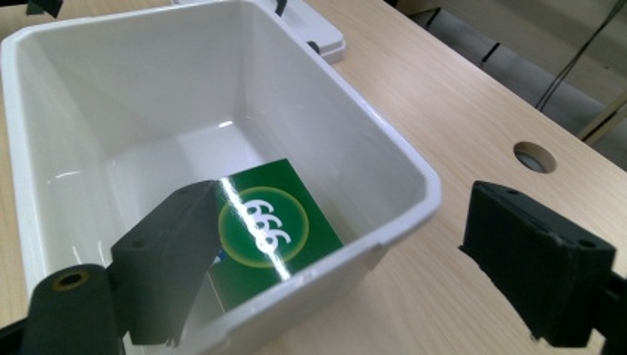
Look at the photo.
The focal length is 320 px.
Q1. Can you tell how far the spot at (40, 19) is from the camera?
1. 43.0 centimeters 2. 29.3 centimeters
A1. 1

Q2. Of the spot at (536, 272) and the spot at (114, 138), is the latter farther from the camera?
1. Yes 2. No
A2. 1

Q3. How far apart, point to point, are the spot at (114, 138) and the spot at (580, 195)?
1. 48.3 centimeters 2. 72.6 centimeters
A3. 1

